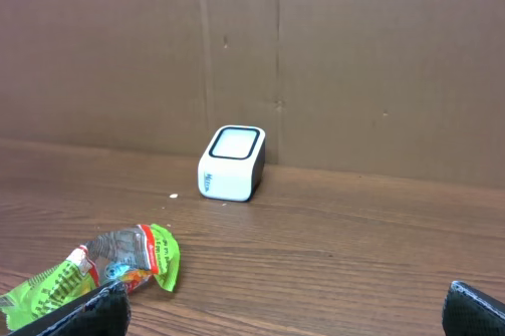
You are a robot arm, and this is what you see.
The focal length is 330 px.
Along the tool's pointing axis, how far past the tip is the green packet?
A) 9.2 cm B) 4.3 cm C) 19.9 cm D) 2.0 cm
C) 19.9 cm
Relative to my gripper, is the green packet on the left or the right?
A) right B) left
B) left
